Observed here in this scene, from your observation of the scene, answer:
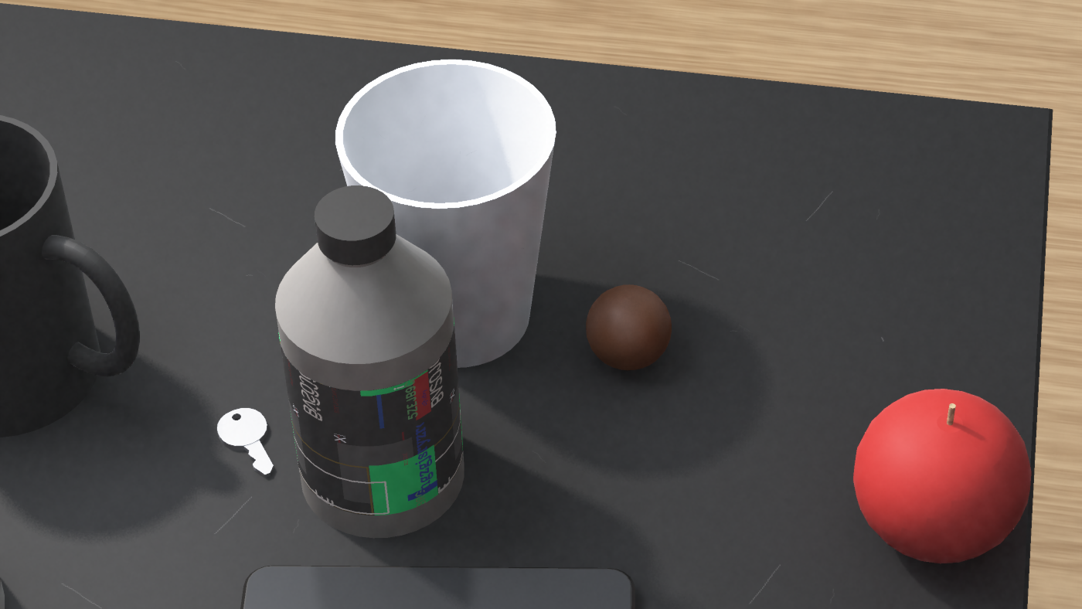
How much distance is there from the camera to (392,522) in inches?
38.89

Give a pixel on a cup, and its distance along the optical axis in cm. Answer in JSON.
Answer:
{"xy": [457, 158], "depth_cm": 106.1}

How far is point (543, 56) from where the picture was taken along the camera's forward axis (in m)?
2.145

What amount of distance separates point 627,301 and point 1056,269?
3.255 ft

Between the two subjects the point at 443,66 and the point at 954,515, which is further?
the point at 443,66

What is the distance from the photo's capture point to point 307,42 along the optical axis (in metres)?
1.214

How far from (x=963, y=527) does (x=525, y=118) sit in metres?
0.255

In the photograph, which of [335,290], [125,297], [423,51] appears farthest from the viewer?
[423,51]

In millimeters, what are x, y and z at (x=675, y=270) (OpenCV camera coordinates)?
(61, -15, 1097)

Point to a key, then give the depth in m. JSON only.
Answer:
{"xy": [246, 437], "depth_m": 1.030}

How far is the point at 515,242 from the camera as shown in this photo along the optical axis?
1.005m

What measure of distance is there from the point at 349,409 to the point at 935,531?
234 millimetres

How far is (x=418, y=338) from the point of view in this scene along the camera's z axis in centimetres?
92.2

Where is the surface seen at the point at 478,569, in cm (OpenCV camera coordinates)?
(-2.5, 10.7, 97.2)

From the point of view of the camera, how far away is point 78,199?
113.9 centimetres

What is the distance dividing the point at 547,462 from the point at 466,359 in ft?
0.214

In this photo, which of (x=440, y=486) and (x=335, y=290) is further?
(x=440, y=486)

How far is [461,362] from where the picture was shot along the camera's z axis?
41.55 inches

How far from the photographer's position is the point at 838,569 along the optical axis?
978 mm
